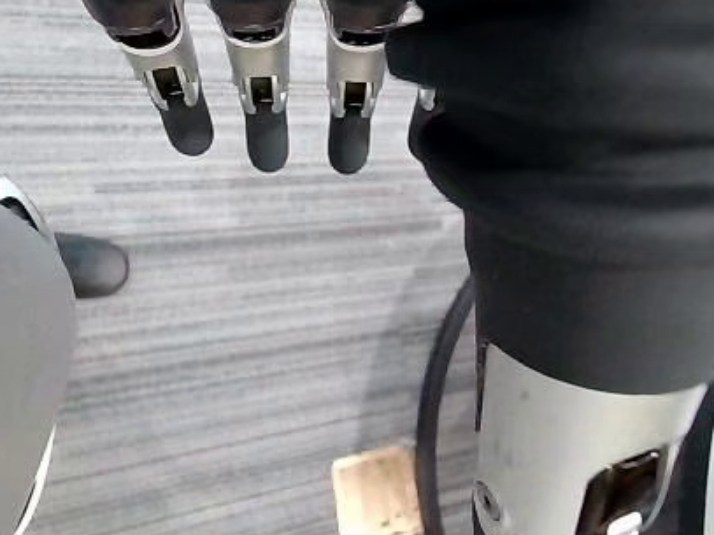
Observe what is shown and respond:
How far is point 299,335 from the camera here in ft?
2.054

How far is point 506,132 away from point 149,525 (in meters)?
0.601

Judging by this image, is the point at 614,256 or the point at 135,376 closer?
the point at 614,256

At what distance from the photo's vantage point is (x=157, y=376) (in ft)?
1.834

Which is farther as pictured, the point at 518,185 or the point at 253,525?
the point at 253,525

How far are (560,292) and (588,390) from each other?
0.053 feet

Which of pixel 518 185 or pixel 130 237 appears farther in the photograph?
pixel 130 237

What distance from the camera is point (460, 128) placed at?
0.070 metres

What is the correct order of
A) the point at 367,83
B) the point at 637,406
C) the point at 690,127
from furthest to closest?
the point at 367,83, the point at 637,406, the point at 690,127

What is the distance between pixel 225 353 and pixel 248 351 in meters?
0.026

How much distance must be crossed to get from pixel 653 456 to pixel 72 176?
1.947 ft

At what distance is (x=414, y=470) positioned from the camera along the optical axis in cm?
65.5

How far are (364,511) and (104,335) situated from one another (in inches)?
14.27

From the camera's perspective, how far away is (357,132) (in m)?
0.186

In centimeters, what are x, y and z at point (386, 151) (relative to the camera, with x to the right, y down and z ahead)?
(3.8, -14.9, 70.2)

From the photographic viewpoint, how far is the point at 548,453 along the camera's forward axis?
83mm

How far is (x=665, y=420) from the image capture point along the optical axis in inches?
3.06

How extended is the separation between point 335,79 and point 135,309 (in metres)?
0.469

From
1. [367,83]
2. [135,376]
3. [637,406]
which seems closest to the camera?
[637,406]

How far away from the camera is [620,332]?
6.9 centimetres

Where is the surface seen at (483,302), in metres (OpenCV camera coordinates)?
(0.019, 0.005, 0.082)

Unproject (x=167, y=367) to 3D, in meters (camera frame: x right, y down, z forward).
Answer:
(-0.208, 0.110, 0.565)

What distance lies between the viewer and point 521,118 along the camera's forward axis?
5.9 cm
